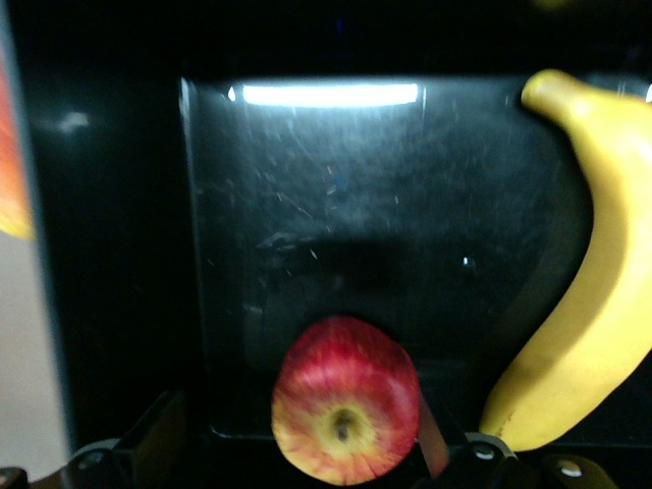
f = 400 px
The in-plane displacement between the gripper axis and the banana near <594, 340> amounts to 5.2 inches right and 0.7 inches up.
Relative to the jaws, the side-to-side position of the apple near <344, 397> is 0.7 inches right.
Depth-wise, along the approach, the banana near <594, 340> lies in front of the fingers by 0.7 inches.
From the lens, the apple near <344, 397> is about 6.5 inches away.
